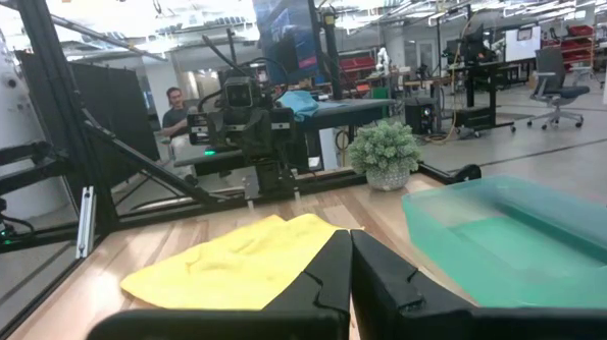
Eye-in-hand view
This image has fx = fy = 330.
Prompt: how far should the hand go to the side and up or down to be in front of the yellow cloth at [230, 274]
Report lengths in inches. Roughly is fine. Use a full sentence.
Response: Along its own axes, the gripper should go toward the yellow cloth by 5 inches left and 9 inches down.

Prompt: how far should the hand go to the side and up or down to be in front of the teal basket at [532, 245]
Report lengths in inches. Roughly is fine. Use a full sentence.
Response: Along its own axes, the gripper should go toward the teal basket at [532, 245] by 11 inches right and 7 inches down.

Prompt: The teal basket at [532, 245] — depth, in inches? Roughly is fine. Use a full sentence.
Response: In this image, the depth of the teal basket at [532, 245] is roughly 17 inches.

